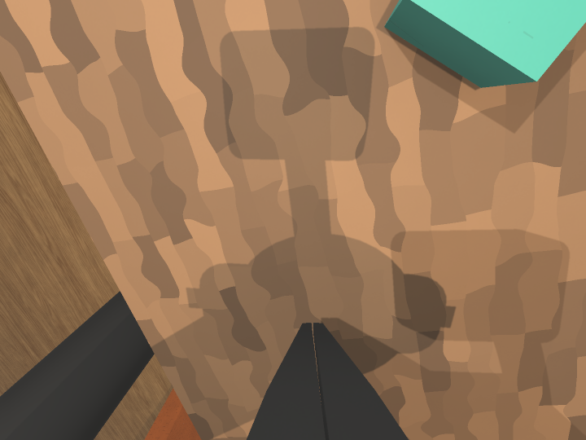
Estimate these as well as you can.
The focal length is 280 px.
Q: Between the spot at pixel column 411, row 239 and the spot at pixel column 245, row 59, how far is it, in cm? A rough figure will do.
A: About 10 centimeters apart.
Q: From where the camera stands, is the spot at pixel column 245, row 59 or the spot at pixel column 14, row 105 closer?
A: That would be the spot at pixel column 245, row 59.
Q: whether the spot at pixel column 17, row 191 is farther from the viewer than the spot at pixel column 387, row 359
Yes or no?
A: Yes.
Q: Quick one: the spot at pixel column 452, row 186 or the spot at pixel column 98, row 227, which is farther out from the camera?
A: Looks like the spot at pixel column 98, row 227.
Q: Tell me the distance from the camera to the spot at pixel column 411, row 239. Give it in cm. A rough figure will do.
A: About 12 centimeters.
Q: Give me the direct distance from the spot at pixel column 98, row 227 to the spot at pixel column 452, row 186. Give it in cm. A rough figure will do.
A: ~17 centimeters
